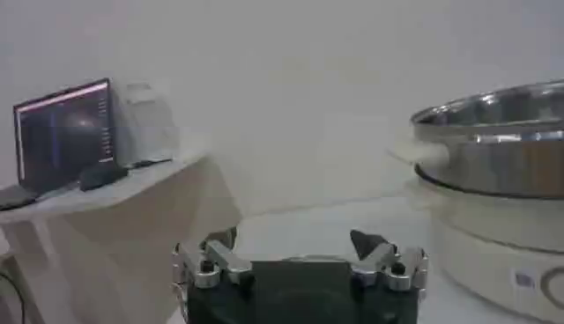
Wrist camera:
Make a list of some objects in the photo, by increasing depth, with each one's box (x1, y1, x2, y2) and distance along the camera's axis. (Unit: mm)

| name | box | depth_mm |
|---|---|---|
| white electric steamer pot | [391, 80, 564, 323] | 282 |
| black laptop | [0, 79, 115, 210] | 861 |

